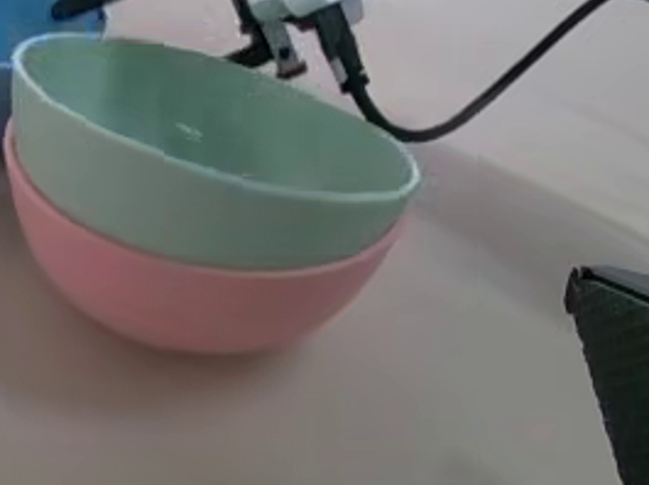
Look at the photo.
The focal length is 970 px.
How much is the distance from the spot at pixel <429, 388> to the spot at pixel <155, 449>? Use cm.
About 10.0 centimetres
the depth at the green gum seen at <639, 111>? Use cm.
Green gum not found
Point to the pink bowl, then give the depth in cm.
<180, 295>, 27.1 centimetres
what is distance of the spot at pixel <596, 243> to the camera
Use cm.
About 44.5 centimetres
